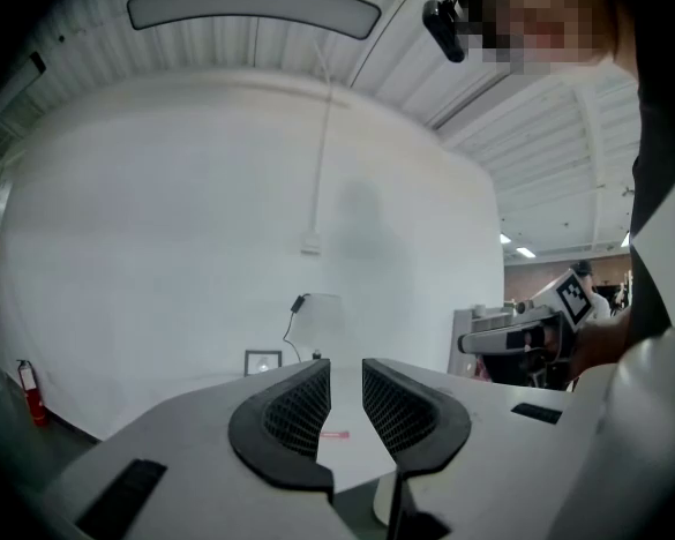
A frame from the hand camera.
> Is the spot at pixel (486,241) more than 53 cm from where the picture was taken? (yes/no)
yes
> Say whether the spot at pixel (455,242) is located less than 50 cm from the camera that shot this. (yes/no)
no
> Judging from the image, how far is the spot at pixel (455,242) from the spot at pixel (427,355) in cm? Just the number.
81
